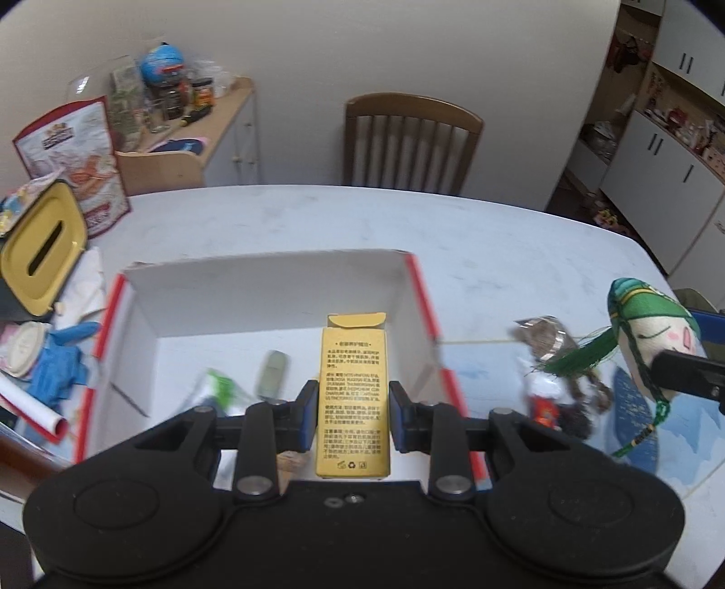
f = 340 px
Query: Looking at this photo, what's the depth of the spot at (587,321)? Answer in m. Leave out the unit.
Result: 0.426
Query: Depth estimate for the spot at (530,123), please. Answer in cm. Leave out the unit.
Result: 103.7
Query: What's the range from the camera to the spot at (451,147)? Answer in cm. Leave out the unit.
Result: 102.0
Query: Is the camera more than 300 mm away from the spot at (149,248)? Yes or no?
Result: yes
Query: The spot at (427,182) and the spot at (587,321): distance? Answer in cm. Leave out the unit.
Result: 86.4
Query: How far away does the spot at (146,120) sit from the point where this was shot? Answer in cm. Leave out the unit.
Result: 62.3
